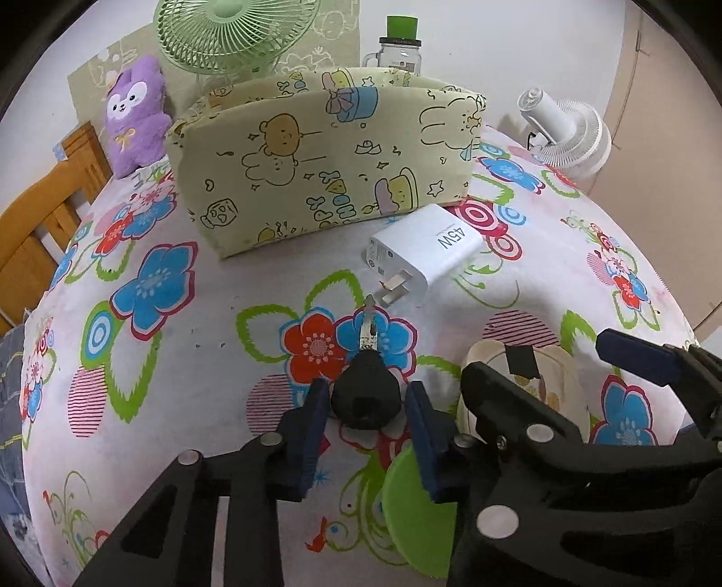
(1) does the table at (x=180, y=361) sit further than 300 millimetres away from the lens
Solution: no
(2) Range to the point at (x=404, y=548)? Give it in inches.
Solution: 3.2 inches
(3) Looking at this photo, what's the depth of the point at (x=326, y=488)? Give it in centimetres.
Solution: 10.2 centimetres
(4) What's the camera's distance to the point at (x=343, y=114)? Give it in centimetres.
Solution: 11.4 centimetres
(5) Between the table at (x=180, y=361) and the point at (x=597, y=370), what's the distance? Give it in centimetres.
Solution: 25.6 centimetres
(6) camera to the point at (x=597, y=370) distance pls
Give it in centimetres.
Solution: 12.9 centimetres
